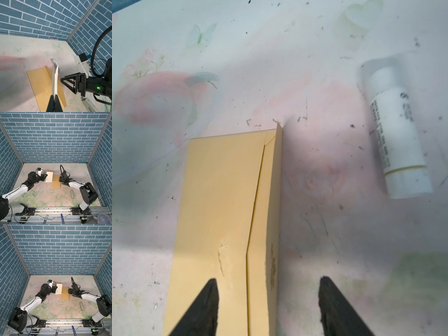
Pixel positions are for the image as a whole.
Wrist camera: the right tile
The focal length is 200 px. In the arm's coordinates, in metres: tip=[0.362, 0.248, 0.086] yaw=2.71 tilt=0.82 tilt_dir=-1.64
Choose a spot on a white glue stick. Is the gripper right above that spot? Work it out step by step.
White glue stick: at (396, 135)
Spot straight below the gripper: (296, 266)
Error right in the picture: about 0.079 m
Error up in the picture: about 0.085 m
Picture right, in the arm's axes = (cos(yaw), sin(yaw)) = (cos(2.71), sin(2.71)) = (-0.908, 0.418)
Picture up, in the arm's axes = (-sin(yaw), cos(yaw)) = (-0.418, -0.908)
Move = error right * picture right + error up * picture up = 0.079 * (-0.908, 0.418) + 0.085 * (-0.418, -0.908) = (-0.107, -0.044) m
Goal = tip + move = (0.362, 0.248) + (-0.107, -0.044) = (0.255, 0.204) m
Length of the move = sqrt((-0.107)^2 + (-0.044)^2) = 0.116 m
Lined up (within 0.02 m)? 0.116 >= 0.02, so no
